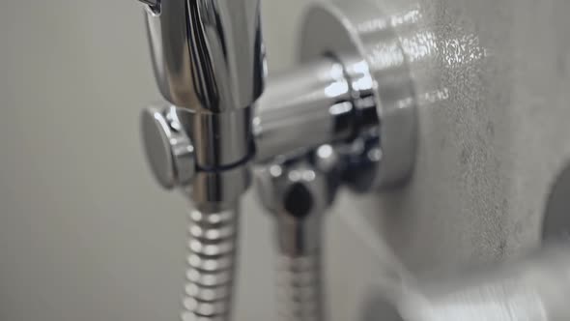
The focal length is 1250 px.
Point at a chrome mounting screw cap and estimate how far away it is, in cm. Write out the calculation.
Position in the image: (167, 147)
Endpoints: (154, 107), (181, 187)
Span in pixels = √((181 − 154)² + (187 − 107)²) = 84 px
Physical span ≈ 2.4 cm
Distance from the camera = focal length × physical span ÷ span in pixels = 1250 × 2.4 ÷ 84 = 35.7 cm
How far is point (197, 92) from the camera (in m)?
0.328
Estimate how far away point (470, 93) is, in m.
0.319
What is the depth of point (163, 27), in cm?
31.9
